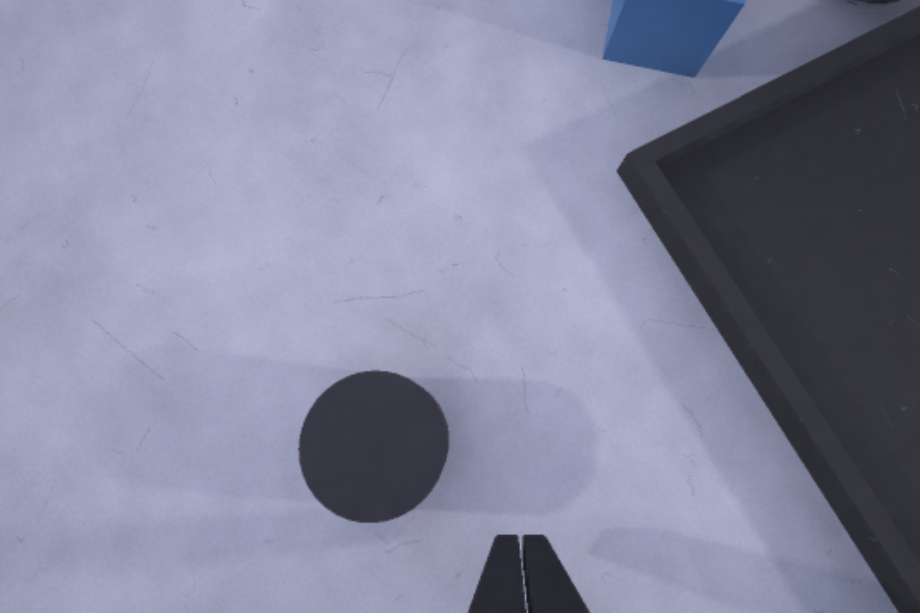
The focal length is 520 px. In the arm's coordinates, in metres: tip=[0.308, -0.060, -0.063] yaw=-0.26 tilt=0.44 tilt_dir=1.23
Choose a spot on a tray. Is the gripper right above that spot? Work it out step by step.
Tray: pixel (876, 283)
Where the gripper would land: (514, 533)
Offset right in the image ≈ 0.124 m
Offset up in the image ≈ 0.079 m
Image right, in the arm's axes = (cos(yaw), sin(yaw)) = (cos(-0.26), sin(-0.26)) = (0.966, -0.257)
Image up, in the arm's axes = (-sin(yaw), cos(yaw)) = (0.257, 0.966)
Move = offset right × image right + offset up × image up = 0.124 × (0.966, -0.257) + 0.079 × (0.257, 0.966) = (0.140, 0.044) m
New position = tip + move = (0.308, -0.060) + (0.140, 0.044) = (0.448, -0.016) m
Length of the move = √(0.140² + 0.044²) = 0.147 m
Lined up (within 0.02 m)? 0.147 ≥ 0.02, so no
